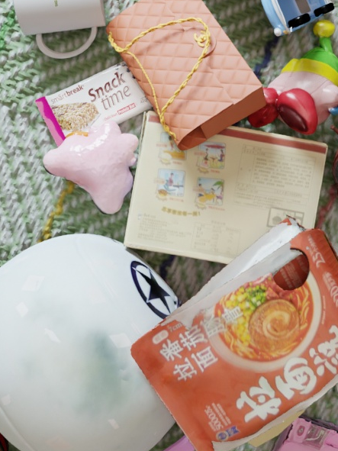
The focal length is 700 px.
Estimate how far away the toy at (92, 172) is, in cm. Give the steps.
Endpoints: (46, 153), (120, 209)
Physical span ≈ 10.4 cm
Apparent span = √((120 − 46)² + (209 − 153)²) = 93 px
Depth = focal length × physical span / apparent span = 700 × 10.4 / 93 = 78.3 cm
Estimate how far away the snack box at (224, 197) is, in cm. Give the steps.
Endpoints: (134, 179), (318, 209)
Physical span ≈ 21.1 cm
Apparent span = √((318 − 134)² + (209 − 179)²) = 186 px
Depth = focal length × physical span / apparent span = 700 × 21.1 / 186 = 79.4 cm
